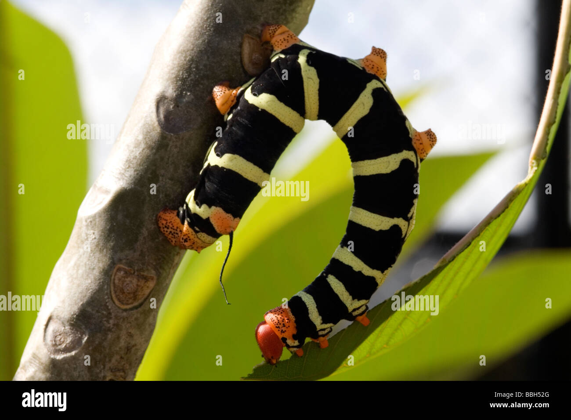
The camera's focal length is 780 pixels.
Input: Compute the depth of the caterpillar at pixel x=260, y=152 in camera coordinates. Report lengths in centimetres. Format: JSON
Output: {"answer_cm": 17}
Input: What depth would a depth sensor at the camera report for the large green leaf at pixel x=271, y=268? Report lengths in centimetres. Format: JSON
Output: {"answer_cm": 21}
